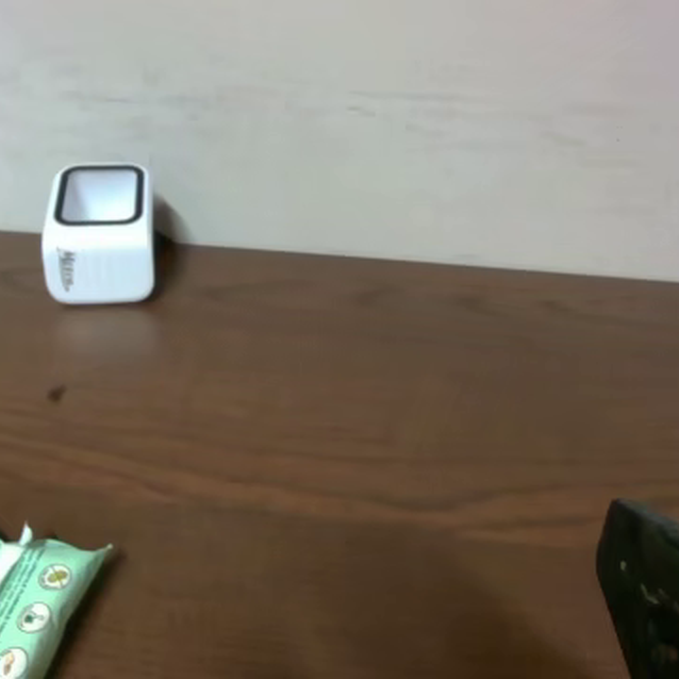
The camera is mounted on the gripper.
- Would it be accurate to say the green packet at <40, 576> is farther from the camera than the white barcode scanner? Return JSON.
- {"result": "no"}
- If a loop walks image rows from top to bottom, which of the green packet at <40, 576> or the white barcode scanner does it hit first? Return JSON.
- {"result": "the white barcode scanner"}
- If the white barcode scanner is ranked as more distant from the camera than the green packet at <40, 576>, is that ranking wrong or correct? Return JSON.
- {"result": "correct"}
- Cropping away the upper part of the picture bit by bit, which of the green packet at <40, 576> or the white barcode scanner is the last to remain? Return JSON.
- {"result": "the green packet"}
